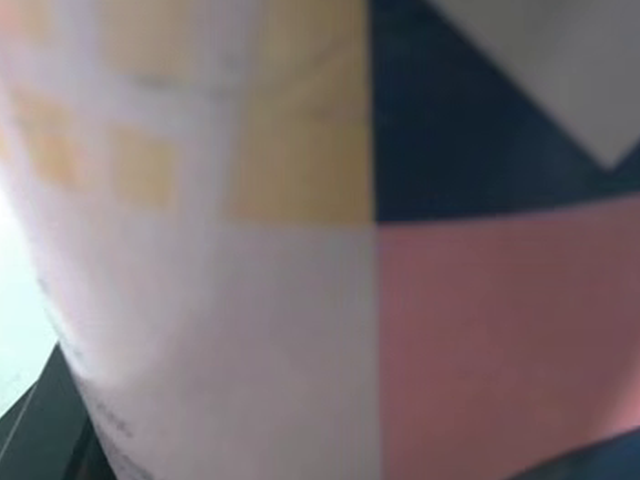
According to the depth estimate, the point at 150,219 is 0.048 m from the camera.
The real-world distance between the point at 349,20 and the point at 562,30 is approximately 0.012 m.
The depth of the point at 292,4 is 0.040 m.
